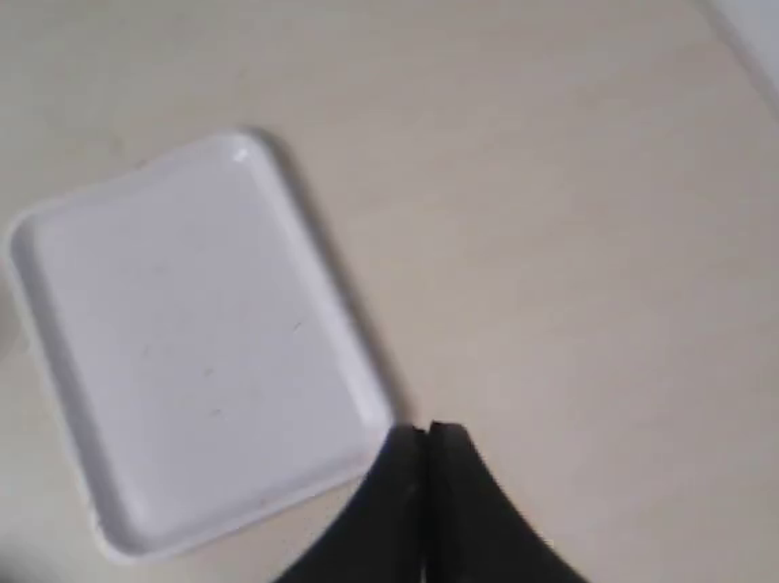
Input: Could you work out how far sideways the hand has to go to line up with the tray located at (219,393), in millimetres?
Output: Roughly 135 millimetres left.
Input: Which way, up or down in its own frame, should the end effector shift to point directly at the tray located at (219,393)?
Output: Move the gripper down.
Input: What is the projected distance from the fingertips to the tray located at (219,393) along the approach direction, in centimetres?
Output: Around 29 centimetres to go.
